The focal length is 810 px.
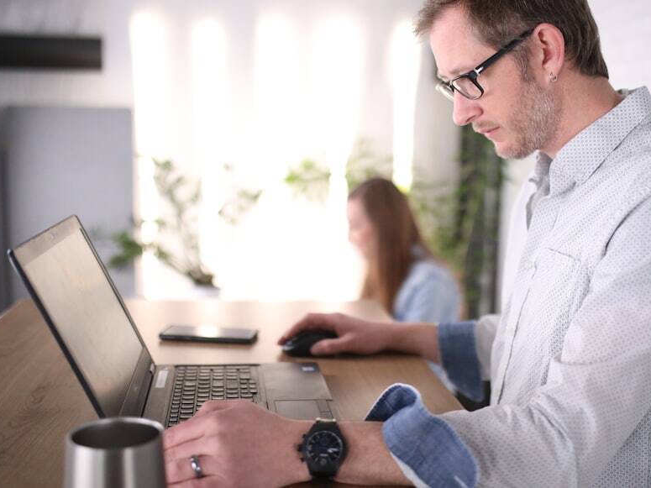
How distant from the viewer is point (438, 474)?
1.01 metres

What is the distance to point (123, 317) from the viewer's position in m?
1.49

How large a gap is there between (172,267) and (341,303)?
2.78 meters

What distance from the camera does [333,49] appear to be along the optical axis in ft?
16.7

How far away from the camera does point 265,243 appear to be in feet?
17.0

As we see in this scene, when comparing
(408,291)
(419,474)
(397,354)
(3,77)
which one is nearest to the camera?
(419,474)

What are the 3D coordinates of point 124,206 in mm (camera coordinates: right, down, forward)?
(-1170, -221, 4771)

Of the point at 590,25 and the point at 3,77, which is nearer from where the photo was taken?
the point at 590,25

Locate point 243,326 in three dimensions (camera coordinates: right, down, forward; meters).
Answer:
(-0.21, 0.21, 2.07)

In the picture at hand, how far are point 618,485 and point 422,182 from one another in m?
3.98

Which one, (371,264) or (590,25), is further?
(371,264)

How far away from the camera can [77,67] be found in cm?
475

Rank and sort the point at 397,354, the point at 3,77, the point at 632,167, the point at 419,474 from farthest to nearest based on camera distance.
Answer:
the point at 3,77
the point at 397,354
the point at 632,167
the point at 419,474

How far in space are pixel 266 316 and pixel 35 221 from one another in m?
2.91

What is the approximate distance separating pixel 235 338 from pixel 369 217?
4.10 ft

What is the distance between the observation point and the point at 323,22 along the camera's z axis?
505 cm

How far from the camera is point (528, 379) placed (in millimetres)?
1319

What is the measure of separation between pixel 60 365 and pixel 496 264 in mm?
3816

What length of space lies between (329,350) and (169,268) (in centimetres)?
349

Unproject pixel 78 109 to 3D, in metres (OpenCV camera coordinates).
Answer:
(-1.41, -0.77, 4.67)

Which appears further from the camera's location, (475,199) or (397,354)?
(475,199)

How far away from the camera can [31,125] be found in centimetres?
462

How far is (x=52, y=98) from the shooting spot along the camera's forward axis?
485 centimetres
